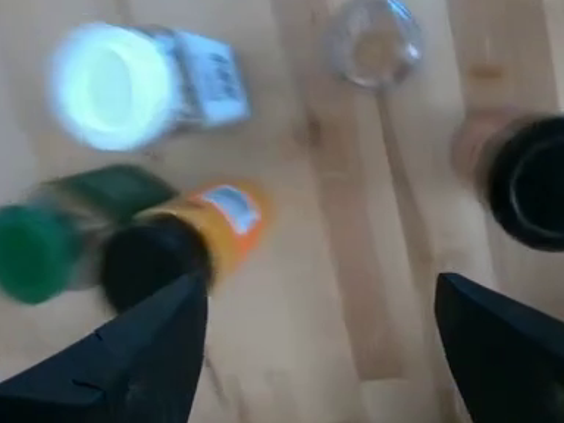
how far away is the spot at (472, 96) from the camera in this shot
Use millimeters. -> 245 millimeters
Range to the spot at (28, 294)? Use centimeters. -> 20.1 centimeters
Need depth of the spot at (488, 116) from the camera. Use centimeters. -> 24.6 centimeters
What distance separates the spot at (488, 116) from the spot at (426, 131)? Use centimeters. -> 3.1 centimeters
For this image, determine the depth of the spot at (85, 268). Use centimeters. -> 21.1 centimeters
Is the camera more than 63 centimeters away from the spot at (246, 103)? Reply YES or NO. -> NO
